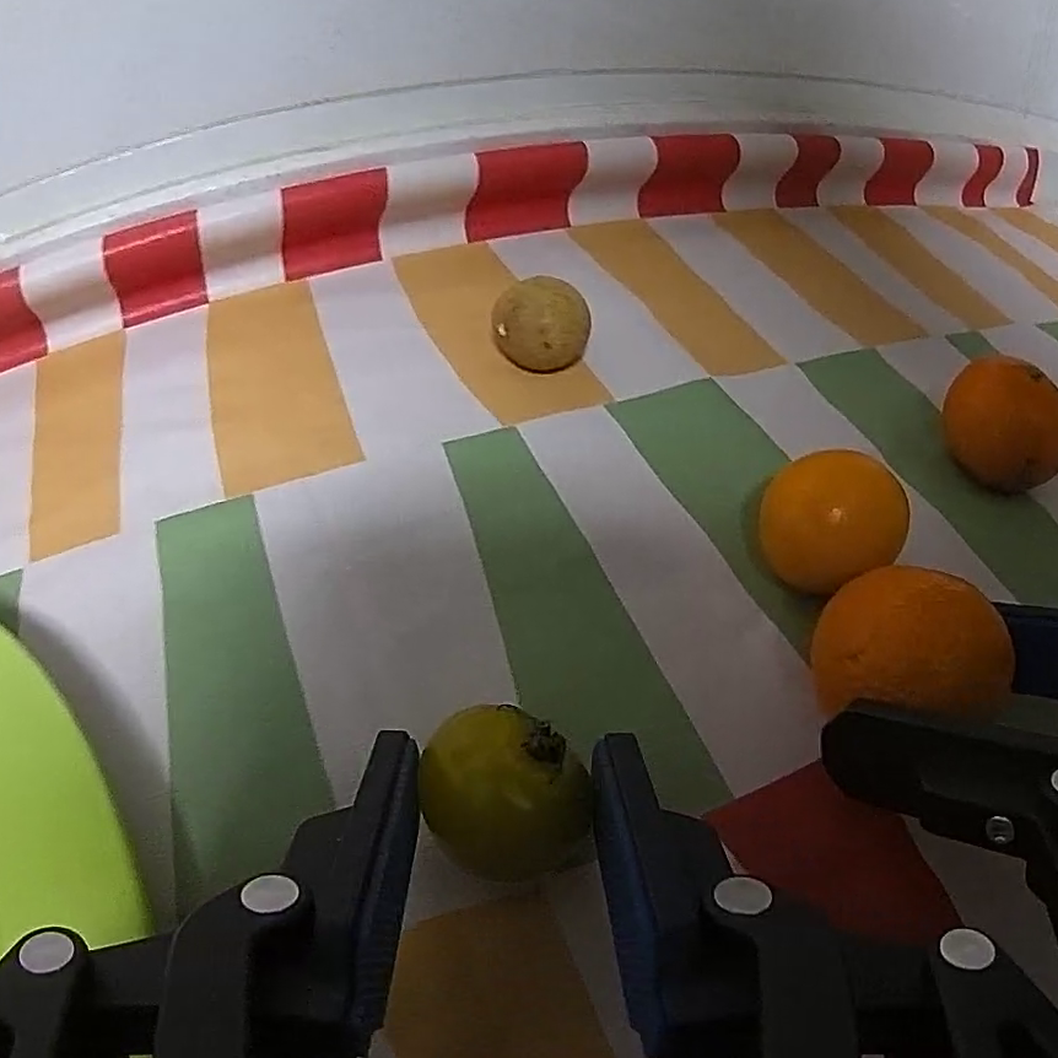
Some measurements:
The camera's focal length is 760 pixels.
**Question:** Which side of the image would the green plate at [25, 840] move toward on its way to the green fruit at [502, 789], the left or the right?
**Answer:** right

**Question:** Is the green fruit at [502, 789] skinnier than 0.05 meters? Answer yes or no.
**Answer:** Yes

